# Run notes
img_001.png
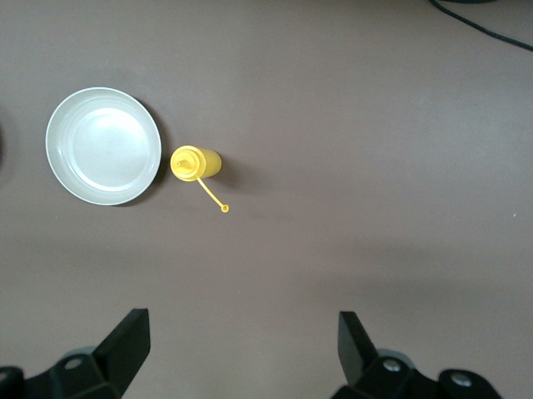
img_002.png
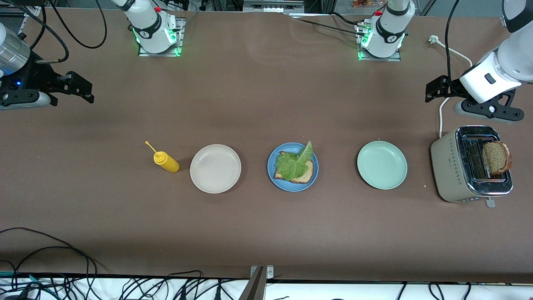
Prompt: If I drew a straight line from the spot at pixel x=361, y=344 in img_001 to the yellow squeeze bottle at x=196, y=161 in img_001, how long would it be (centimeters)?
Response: 34.3 cm

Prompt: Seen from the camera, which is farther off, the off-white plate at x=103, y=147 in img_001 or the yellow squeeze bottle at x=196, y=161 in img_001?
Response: the off-white plate

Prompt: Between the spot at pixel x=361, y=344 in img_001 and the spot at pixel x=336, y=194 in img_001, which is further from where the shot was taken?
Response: the spot at pixel x=336, y=194 in img_001

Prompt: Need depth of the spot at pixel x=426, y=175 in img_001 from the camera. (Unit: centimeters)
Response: 56.3 cm

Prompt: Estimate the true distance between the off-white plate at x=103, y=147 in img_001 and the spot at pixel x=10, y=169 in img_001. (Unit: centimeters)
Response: 18.4 cm

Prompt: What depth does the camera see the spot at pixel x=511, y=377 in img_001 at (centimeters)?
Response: 60.8 cm

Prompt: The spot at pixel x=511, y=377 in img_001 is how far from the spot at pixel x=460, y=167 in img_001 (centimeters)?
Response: 41.9 cm

